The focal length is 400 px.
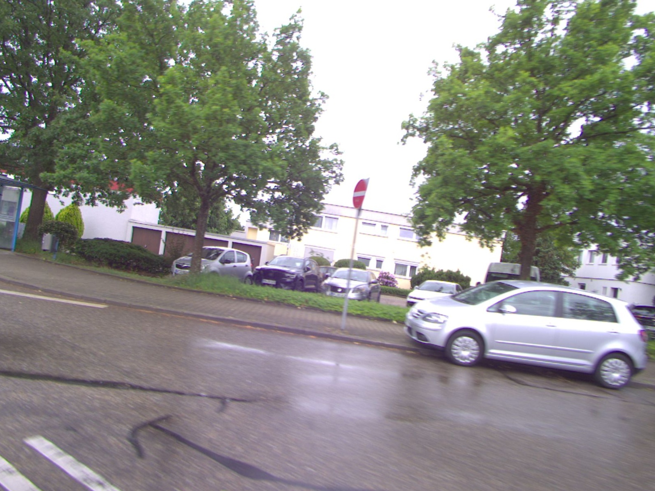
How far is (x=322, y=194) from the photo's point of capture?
13.4m

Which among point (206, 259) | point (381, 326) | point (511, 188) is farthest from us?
point (206, 259)

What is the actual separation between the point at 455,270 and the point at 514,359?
2652cm

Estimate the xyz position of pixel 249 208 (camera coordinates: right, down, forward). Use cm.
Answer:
(-265, -123, 1368)

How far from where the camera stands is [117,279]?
36.4 feet

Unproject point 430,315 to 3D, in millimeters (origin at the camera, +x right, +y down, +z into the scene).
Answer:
(1876, 1229, 7384)

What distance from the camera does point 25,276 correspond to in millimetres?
9071

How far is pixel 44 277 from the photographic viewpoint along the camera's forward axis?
369 inches

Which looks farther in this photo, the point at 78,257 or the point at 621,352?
the point at 78,257

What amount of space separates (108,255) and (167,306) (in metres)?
9.06

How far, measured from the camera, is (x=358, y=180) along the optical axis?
26.6 feet

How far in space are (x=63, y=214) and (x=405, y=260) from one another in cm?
2611

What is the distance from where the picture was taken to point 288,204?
1340 cm

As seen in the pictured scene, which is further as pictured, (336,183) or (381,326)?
(336,183)

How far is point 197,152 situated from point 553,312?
808 cm

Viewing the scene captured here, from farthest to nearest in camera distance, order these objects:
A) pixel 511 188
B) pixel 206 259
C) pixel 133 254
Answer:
pixel 133 254 → pixel 206 259 → pixel 511 188

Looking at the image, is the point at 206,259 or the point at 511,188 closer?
the point at 511,188

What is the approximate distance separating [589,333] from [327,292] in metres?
6.75

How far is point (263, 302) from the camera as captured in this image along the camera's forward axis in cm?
1048

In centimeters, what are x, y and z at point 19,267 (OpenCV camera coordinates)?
(-816, 56, 1047)

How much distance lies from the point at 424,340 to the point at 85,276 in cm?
892

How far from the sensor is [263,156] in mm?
10687

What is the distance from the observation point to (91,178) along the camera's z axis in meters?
10.3
